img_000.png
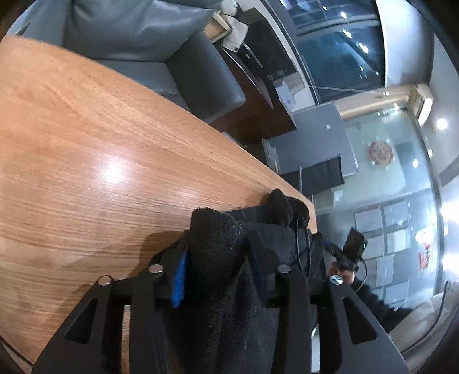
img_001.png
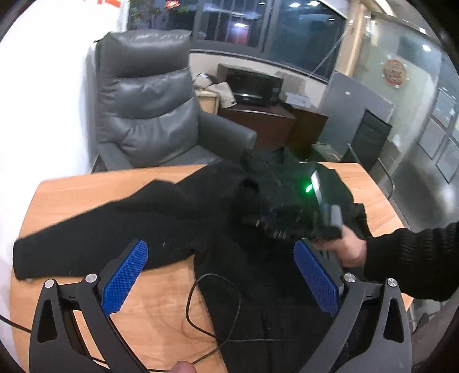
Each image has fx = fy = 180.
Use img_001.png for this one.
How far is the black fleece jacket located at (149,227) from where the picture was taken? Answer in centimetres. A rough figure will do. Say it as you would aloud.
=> Thirty-four centimetres.
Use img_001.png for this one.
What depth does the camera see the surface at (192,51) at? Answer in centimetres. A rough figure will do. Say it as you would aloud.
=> One hundred nineteen centimetres.
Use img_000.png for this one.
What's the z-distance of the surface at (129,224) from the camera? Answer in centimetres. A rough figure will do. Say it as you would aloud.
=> Ten centimetres.
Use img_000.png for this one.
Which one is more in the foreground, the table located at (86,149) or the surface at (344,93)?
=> The table located at (86,149).
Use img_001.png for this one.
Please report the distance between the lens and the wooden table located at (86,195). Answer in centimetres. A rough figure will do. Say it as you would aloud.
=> Thirty-eight centimetres.
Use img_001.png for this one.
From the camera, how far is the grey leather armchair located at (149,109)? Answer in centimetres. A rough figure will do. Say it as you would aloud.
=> Seventy-nine centimetres.
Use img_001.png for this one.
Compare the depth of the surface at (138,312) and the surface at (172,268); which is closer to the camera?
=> The surface at (138,312).
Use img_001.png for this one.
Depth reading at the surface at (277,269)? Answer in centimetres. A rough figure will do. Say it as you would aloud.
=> Thirty-one centimetres.
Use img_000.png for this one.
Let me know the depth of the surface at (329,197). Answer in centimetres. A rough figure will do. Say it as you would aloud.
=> One hundred seventy-three centimetres.
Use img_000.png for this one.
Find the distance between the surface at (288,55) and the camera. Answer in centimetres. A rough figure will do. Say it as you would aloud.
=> Eighty-five centimetres.
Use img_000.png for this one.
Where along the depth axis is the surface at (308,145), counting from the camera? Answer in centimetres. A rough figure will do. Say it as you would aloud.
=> One hundred eighty centimetres.
